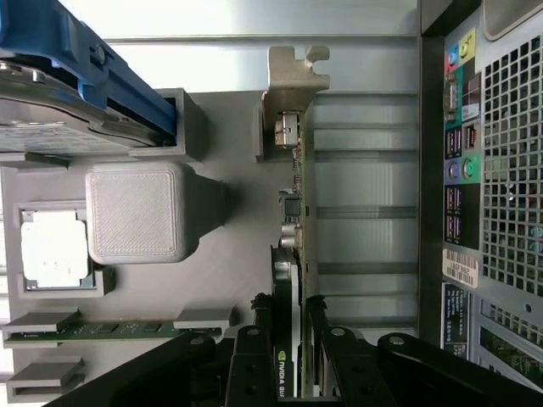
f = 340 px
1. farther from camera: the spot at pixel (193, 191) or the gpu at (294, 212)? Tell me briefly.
the gpu at (294, 212)
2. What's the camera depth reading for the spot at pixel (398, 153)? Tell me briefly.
I'd estimate 0.234 metres.
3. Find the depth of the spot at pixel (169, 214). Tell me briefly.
Around 0.091 metres.
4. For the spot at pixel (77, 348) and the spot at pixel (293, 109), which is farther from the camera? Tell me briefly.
The spot at pixel (77, 348) is more distant.
